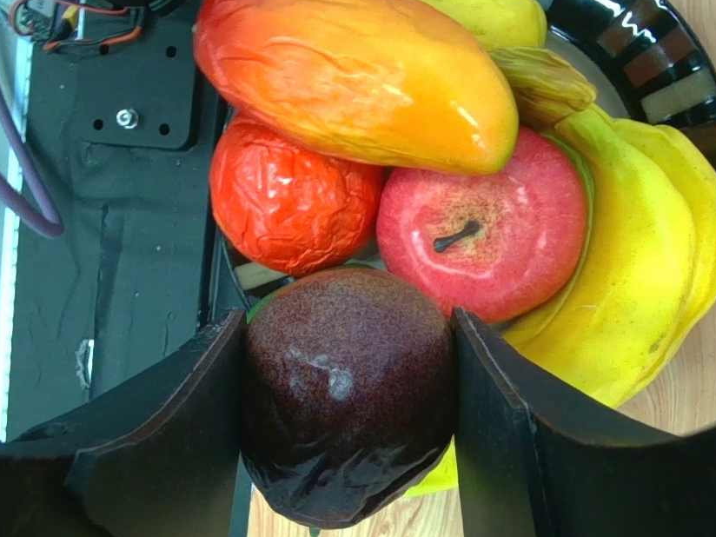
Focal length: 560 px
Question: Can you see the dark purple plum?
Answer: yes

Question: Point to a mango, then give the depth in millimetres.
Answer: (352, 66), 166mm

Question: what depth is the point at (457, 440) at
Measure in millimetres.
Answer: approximately 126mm

Question: distance from camera to the crinkled red-orange fruit at (293, 203) (millimetres)?
Answer: approximately 211mm

Question: Taking the point at (213, 357) as the closer one, how much farther is the red apple at (482, 229) (millimetres)?
Answer: approximately 87mm

Question: Determine whether the point at (89, 32) is positioned at a distance of less than 600mm from the camera.
Answer: yes

